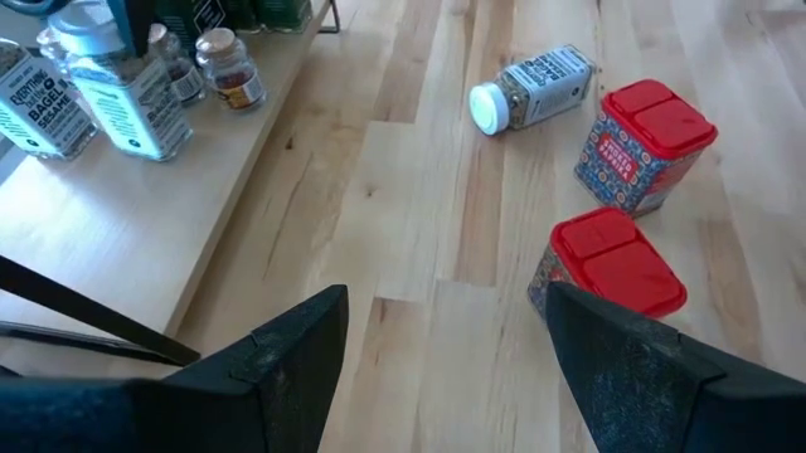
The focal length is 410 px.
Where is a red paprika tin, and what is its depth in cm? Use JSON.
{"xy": [650, 137], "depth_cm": 26.2}
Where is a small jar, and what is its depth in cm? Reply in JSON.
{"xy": [224, 61], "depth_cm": 31.3}
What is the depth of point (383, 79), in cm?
43.4
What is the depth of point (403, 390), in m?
0.268
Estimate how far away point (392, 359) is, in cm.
27.9
